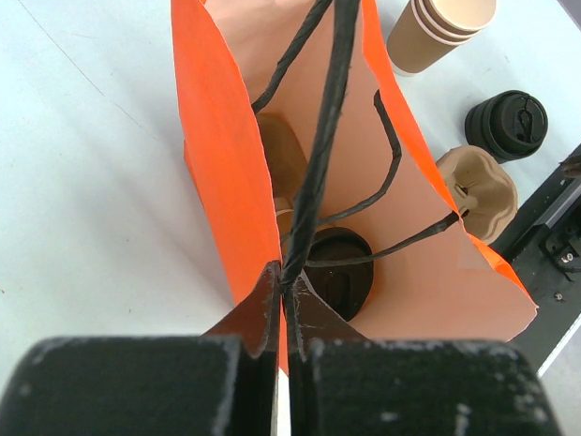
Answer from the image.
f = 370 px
In this image, the depth of the spot at (6, 231) is roughly 14 inches.
The spot at (111, 140) lies at roughly 15 inches from the camera.
Depth comparison of the spot at (132, 33) and the spot at (559, 187): the farther is the spot at (559, 187).
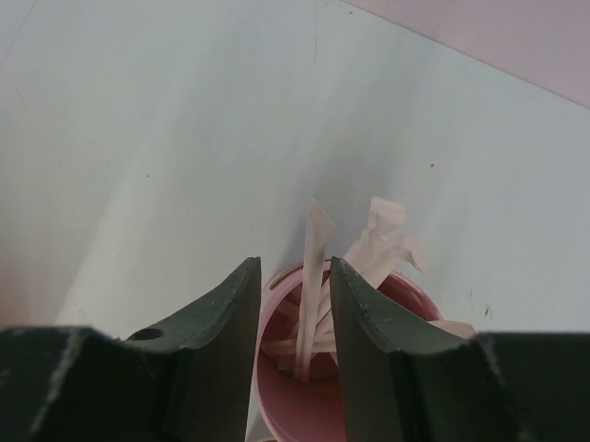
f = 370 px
In this image, the depth of the spot at (304, 162) is roughly 14 inches.
The spot at (413, 385) lies at roughly 2 inches from the camera.
Depth comparison of the spot at (273, 202) and the spot at (279, 392): the farther is the spot at (273, 202).
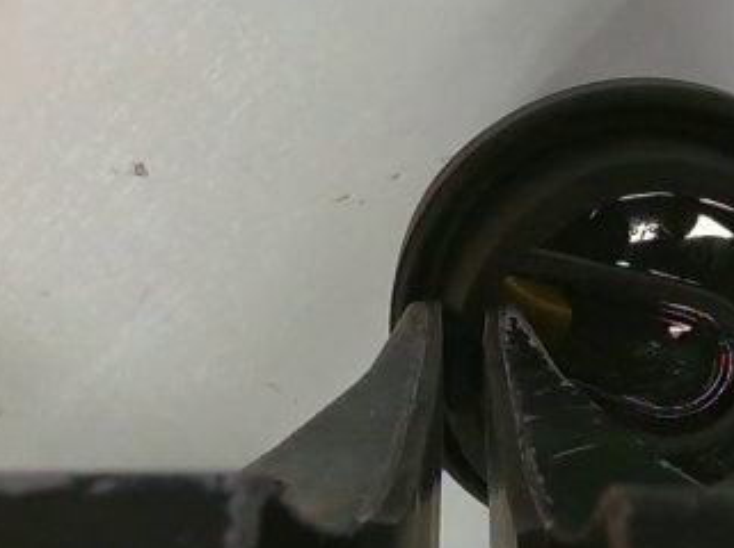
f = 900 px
In this image, the depth of the spot at (284, 359) is roughly 11 inches.
The spot at (728, 51) lies at roughly 9 inches from the camera.
Depth comparison of the spot at (348, 343) and the spot at (648, 268): the farther is the spot at (348, 343).
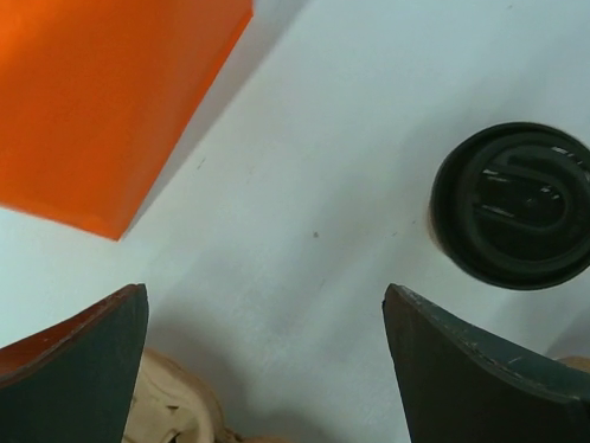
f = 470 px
In this image, the depth of the spot at (441, 74) is roughly 14 inches.
The spot at (399, 6) lies at roughly 14 inches from the camera.
Depth comparison of the spot at (454, 25) and the spot at (113, 102): the farther is the spot at (454, 25).
